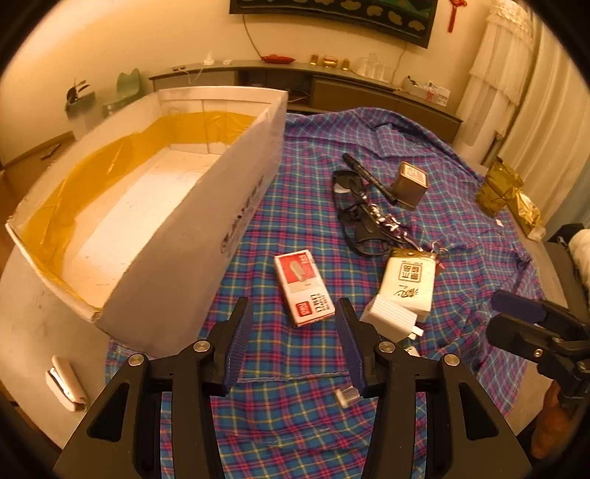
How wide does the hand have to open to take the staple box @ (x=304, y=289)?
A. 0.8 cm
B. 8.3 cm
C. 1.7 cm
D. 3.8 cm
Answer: D. 3.8 cm
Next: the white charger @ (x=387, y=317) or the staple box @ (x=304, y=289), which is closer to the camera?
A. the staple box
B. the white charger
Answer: B. the white charger
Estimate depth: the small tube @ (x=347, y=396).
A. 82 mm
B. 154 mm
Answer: B. 154 mm
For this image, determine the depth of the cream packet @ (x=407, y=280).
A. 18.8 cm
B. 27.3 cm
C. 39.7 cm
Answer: A. 18.8 cm
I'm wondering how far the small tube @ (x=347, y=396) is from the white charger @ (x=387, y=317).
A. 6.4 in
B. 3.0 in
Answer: B. 3.0 in
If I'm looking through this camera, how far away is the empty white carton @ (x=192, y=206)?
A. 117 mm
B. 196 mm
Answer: A. 117 mm
